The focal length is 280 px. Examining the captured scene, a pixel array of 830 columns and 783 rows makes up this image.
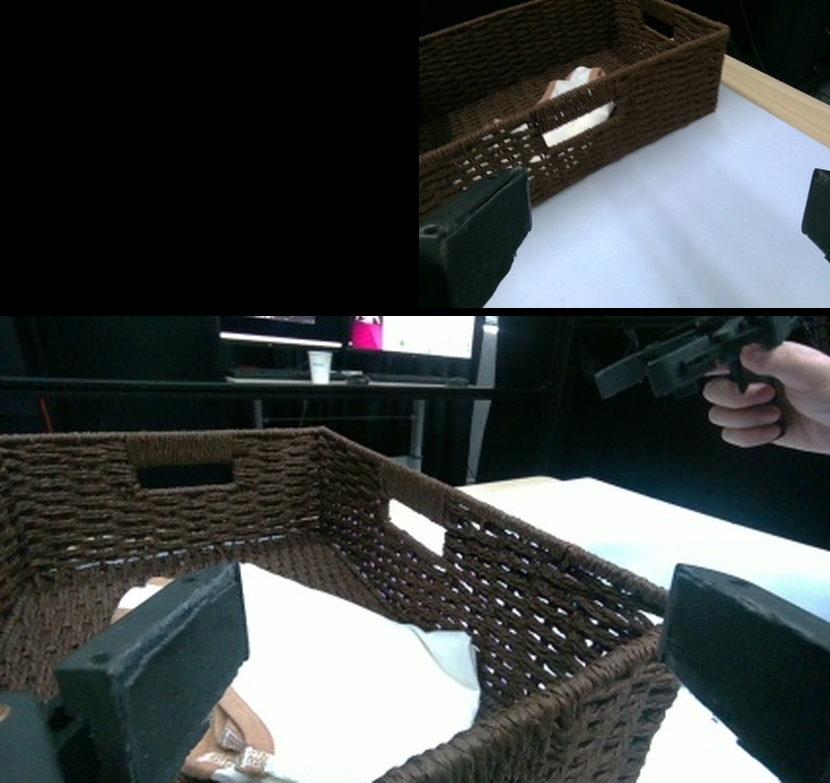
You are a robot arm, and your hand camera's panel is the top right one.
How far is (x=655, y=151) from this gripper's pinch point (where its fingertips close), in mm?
242

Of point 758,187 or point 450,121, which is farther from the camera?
point 450,121

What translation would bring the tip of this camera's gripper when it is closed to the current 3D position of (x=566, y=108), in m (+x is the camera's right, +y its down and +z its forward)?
(-0.068, -0.048, 0.147)

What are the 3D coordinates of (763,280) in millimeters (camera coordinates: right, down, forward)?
(122, 111, 237)

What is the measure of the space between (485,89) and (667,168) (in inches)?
13.14

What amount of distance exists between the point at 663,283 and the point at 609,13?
0.440 meters

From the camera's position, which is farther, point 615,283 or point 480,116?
point 480,116

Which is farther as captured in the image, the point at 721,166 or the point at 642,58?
the point at 642,58

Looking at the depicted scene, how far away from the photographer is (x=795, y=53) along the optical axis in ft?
3.863

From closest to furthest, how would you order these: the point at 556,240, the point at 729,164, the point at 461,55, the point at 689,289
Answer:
the point at 689,289, the point at 556,240, the point at 729,164, the point at 461,55

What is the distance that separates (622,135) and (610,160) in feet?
0.120

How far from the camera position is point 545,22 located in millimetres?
447

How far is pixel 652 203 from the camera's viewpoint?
1.002ft

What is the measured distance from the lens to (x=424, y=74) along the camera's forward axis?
408 mm

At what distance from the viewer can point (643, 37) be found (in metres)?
0.450

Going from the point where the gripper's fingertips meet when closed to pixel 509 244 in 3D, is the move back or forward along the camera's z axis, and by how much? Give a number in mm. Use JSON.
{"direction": "back", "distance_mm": 34}

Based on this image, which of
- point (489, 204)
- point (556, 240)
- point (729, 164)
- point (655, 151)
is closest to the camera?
point (489, 204)

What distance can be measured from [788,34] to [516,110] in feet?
3.987

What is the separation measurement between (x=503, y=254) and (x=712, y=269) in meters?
0.222

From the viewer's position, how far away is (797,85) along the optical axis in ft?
4.093

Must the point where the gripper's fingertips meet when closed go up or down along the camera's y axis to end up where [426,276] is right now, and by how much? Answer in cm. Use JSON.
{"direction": "down", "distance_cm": 1.8}

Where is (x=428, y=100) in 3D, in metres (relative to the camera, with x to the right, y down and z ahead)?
(-0.294, -0.080, 0.432)

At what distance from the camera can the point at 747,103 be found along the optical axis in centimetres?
38.7

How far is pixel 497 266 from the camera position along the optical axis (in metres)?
0.073

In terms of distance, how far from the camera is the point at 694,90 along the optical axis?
337 mm

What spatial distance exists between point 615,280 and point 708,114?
0.246 m

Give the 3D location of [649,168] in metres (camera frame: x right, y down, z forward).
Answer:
(0.031, 0.018, 0.337)
